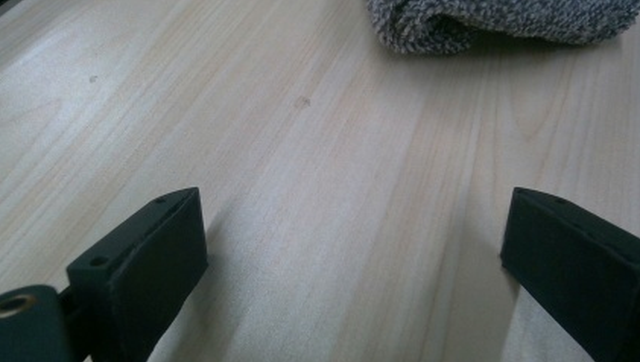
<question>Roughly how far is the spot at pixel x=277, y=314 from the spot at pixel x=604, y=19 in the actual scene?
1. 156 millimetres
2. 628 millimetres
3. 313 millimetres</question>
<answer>1</answer>
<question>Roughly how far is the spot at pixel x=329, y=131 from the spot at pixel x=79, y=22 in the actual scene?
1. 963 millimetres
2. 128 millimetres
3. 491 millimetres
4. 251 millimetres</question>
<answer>2</answer>
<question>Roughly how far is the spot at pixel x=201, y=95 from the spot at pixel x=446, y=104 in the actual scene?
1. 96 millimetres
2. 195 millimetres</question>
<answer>1</answer>
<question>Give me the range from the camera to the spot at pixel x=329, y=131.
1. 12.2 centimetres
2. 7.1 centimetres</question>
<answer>1</answer>
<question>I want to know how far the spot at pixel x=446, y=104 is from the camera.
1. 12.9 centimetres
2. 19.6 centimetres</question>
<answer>1</answer>
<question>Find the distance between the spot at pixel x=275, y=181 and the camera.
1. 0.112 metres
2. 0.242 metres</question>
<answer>1</answer>
